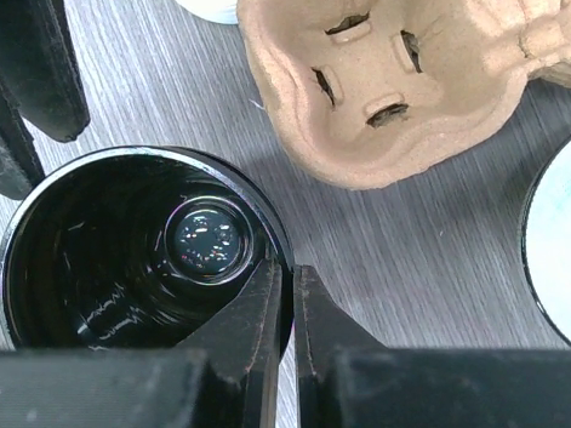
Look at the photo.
In this photo, of the cup seen at (87, 268) and the surface at (372, 75), the one closer to the camera is the cup seen at (87, 268).
In this photo, of the surface at (66, 115) and the surface at (116, 129), the one closer to the camera is the surface at (66, 115).
In this photo, of the surface at (209, 327) and the carrier seen at (390, 50), the one closer to the camera is the surface at (209, 327).
In this photo, of the surface at (447, 51) and the surface at (455, 260), the one closer to the camera is the surface at (447, 51).
The camera is separated from the surface at (401, 36) by 22.9cm.
The Euclidean distance from the cup seen at (87, 268) to the carrier seen at (390, 50) measures 16.4cm.
